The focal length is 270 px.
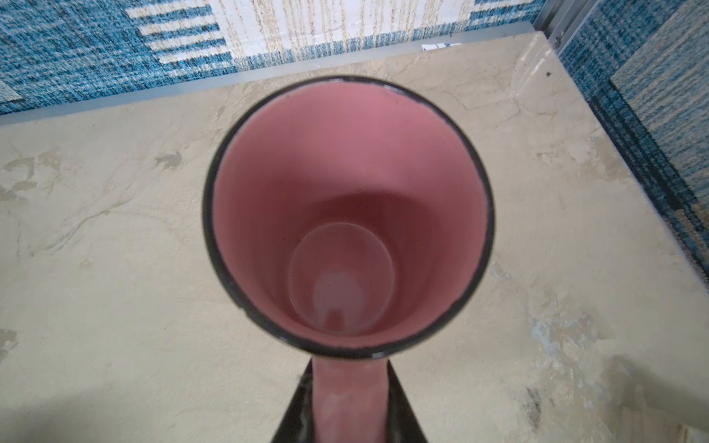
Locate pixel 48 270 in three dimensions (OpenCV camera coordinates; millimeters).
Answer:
(-228, 34, 193)

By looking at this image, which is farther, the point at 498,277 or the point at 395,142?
the point at 498,277

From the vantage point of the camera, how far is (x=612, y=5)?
263mm

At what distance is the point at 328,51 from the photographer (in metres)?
0.292

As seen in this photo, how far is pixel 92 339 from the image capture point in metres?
0.177

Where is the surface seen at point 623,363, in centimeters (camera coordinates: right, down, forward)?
(17.2, 8.5, 17.5)

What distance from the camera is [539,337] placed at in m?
0.180

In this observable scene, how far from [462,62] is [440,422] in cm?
28.1

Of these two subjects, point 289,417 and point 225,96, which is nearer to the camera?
point 289,417

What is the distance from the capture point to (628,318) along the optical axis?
0.184m

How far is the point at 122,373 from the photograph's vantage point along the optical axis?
170mm

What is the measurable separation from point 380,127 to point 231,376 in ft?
0.559

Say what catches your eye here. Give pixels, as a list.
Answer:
- pink mug (348, 213)

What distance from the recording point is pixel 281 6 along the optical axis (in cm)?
24.6

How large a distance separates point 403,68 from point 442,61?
40mm

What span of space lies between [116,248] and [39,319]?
0.204 feet

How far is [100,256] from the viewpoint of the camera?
0.646 feet

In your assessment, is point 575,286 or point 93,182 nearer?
point 575,286
